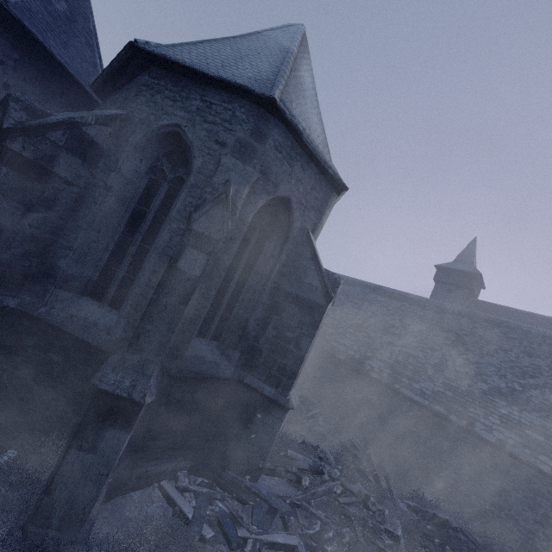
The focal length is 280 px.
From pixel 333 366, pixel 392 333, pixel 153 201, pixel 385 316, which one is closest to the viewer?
pixel 153 201

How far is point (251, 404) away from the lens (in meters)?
6.20

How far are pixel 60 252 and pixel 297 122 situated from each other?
516 centimetres

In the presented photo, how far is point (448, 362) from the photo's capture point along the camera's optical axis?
14227 millimetres

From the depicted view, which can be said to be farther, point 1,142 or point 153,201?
point 153,201

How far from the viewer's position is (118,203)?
5.25m

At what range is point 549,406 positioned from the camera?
11.4m

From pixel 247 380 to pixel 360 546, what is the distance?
13.2 ft

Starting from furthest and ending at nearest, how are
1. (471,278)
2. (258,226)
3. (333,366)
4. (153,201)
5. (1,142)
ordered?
(471,278), (333,366), (258,226), (153,201), (1,142)

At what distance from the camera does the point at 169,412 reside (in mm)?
5199

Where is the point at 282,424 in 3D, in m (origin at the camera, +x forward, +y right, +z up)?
(6.09, 0.14, -3.28)

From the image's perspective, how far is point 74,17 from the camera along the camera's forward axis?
7.73m

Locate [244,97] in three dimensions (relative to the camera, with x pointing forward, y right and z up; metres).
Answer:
(5.09, -0.58, 3.30)

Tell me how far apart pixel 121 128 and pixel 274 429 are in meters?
6.79

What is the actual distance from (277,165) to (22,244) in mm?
4679

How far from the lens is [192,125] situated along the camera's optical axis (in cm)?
510

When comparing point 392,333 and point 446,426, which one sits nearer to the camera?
point 446,426

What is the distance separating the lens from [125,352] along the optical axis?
3785mm

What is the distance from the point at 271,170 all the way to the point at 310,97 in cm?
327

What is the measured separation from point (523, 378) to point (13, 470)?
58.1 feet

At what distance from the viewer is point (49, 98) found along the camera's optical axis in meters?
7.12

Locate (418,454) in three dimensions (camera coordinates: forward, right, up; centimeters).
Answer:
(1187, 614, -766)

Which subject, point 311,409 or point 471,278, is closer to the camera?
point 311,409
